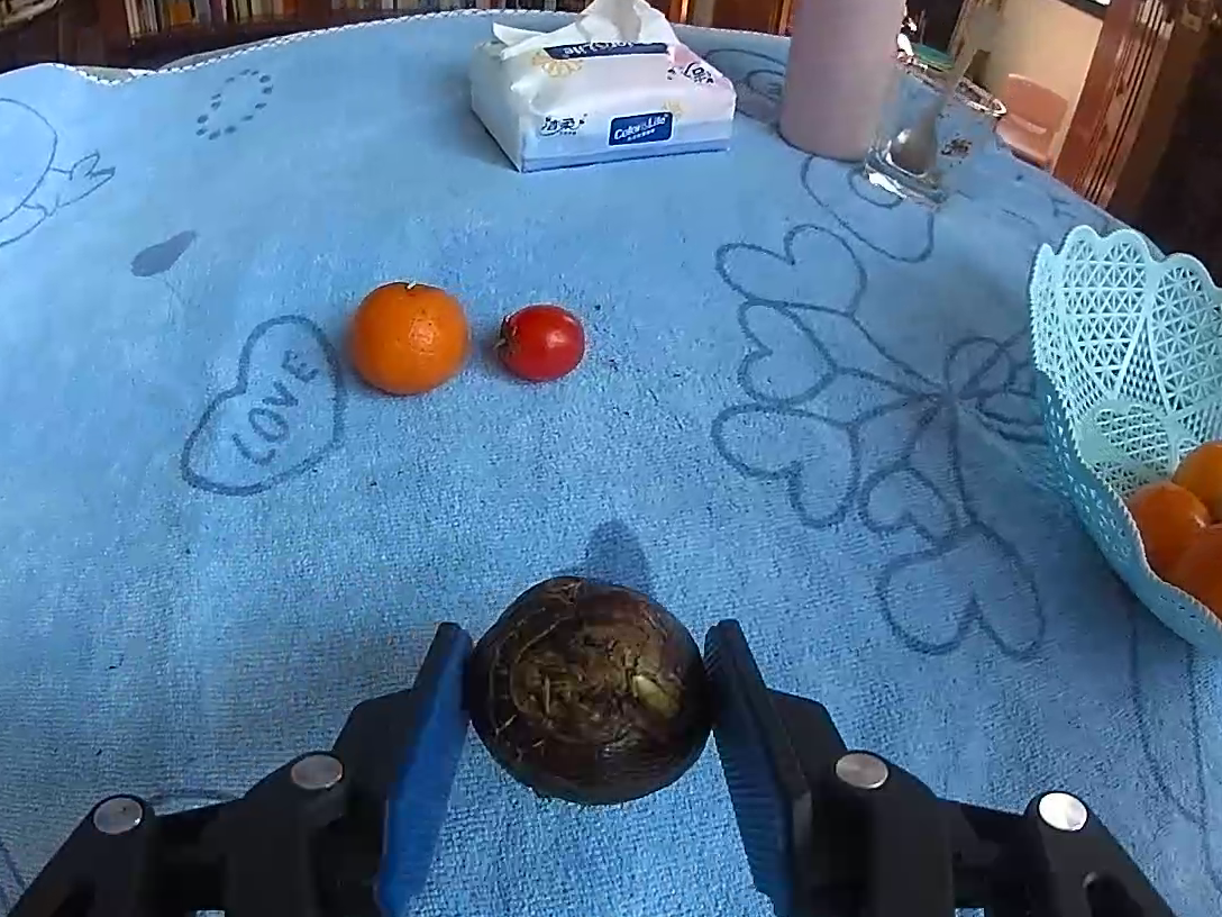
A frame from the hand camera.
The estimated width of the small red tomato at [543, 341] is 28 mm.
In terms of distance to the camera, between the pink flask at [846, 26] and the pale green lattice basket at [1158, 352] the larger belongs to the pink flask.
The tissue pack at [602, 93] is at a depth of 308 mm.
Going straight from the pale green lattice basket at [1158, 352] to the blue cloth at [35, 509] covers 472 mm.
